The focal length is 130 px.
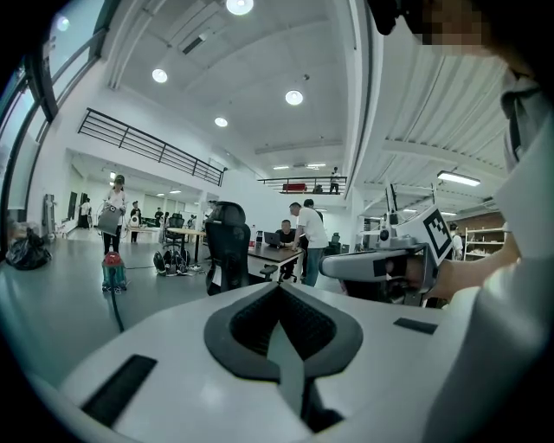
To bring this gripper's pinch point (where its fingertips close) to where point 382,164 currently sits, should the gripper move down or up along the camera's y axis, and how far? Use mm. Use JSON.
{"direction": "up", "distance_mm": 1267}

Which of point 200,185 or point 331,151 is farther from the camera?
point 331,151

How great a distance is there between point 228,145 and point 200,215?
4128 millimetres

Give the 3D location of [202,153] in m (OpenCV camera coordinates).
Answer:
(-3.593, -3.143, 5.380)

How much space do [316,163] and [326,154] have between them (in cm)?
110.3

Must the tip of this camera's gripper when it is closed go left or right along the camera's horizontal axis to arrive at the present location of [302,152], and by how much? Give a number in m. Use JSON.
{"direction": "right", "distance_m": 1.514}

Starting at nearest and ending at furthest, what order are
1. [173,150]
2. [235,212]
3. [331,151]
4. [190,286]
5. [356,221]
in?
[235,212]
[190,286]
[356,221]
[173,150]
[331,151]

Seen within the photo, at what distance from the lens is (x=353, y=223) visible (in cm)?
308.1

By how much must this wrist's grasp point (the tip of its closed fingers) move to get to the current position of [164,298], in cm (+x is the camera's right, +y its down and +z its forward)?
(-145.2, 97.6, 110.5)

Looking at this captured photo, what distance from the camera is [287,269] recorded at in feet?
8.028

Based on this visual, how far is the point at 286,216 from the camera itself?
5021 millimetres

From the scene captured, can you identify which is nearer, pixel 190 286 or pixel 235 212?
pixel 235 212

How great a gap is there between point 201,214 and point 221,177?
7.347 feet

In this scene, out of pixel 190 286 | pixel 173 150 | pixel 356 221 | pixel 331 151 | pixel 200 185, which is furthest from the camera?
pixel 331 151

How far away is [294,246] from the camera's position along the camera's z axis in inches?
84.12

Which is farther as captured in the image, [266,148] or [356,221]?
[266,148]

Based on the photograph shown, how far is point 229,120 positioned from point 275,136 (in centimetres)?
241.6

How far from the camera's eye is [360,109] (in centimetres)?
126.8

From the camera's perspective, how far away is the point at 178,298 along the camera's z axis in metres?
1.323

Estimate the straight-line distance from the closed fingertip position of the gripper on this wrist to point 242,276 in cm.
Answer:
99.1

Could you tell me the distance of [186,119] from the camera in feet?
13.870

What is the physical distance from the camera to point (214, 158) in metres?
6.267

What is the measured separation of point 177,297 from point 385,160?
4341mm

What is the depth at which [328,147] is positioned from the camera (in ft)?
21.200

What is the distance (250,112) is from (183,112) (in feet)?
9.325

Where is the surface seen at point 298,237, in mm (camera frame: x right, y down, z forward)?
(347, 306, 2143)

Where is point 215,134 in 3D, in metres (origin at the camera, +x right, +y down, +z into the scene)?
(-3.127, -4.327, 5.644)
